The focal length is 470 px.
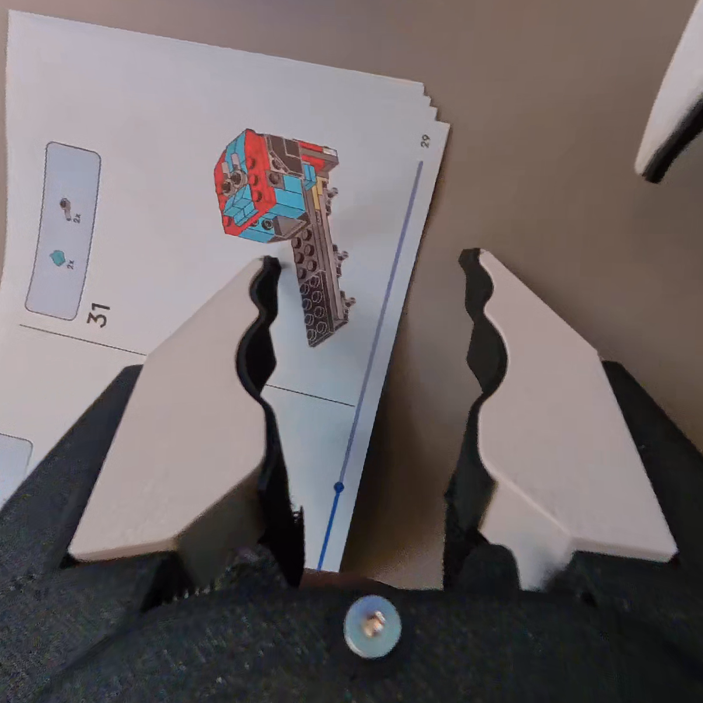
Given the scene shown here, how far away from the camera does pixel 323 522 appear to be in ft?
0.534

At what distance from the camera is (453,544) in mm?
178

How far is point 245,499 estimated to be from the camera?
0.236 ft

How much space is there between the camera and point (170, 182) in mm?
148

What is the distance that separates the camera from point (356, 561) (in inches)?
7.31

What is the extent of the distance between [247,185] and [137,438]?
0.095 meters

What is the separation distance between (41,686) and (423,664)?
0.040m

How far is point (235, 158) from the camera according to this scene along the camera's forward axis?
0.145 m

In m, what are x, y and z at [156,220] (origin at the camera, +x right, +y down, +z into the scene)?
(-0.063, -0.043, 0.152)

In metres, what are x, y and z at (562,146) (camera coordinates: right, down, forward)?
(0.065, -0.063, 0.136)

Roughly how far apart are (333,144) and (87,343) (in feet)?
0.340

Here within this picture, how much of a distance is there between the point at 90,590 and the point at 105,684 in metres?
0.014

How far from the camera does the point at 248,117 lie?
0.141 meters

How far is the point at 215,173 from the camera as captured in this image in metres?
0.147

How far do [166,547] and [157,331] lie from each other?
10.8cm

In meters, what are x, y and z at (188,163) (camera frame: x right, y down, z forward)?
(-0.051, -0.060, 0.146)

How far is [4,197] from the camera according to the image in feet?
0.507
